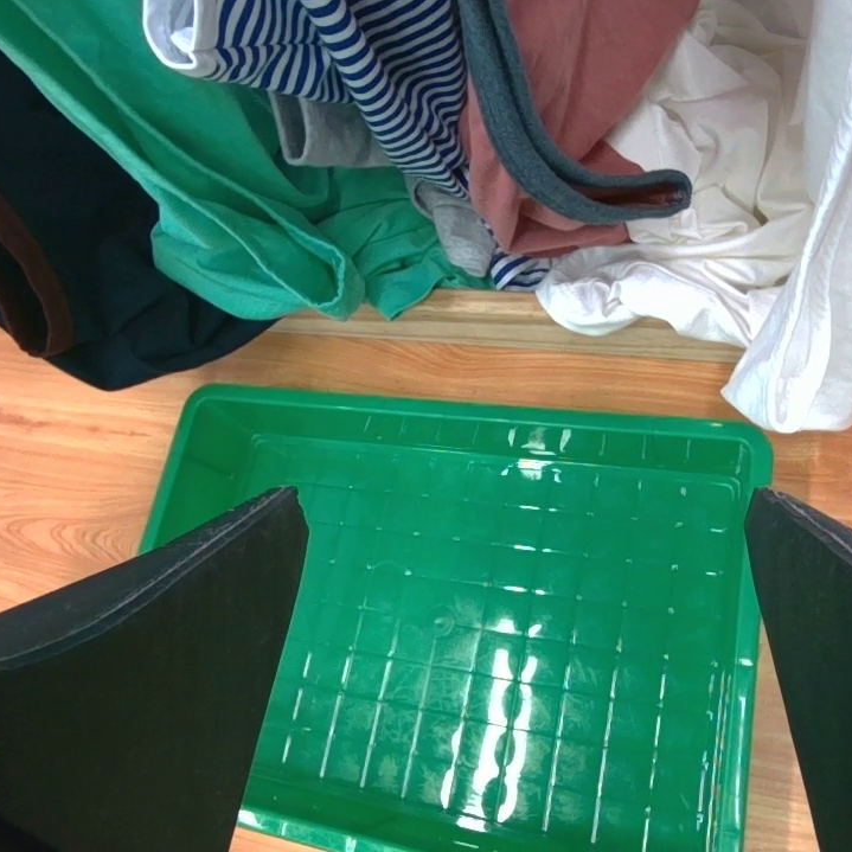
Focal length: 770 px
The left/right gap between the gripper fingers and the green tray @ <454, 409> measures 4.2cm to the left.
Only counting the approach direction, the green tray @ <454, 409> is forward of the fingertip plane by 21.3cm.
